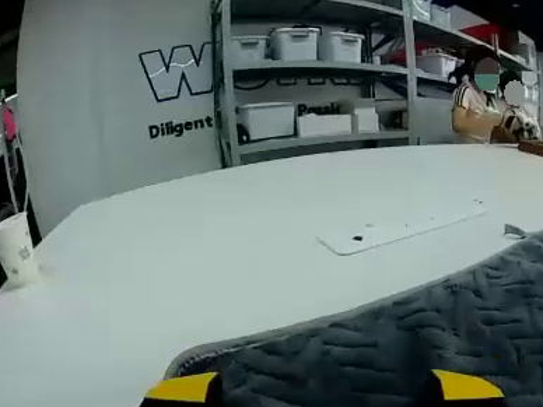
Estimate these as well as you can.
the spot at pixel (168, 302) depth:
8.6 in
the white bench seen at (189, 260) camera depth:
11.3 in
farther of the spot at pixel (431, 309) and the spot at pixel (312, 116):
the spot at pixel (312, 116)
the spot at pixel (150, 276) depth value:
10.6 in
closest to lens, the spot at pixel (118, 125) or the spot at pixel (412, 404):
the spot at pixel (412, 404)
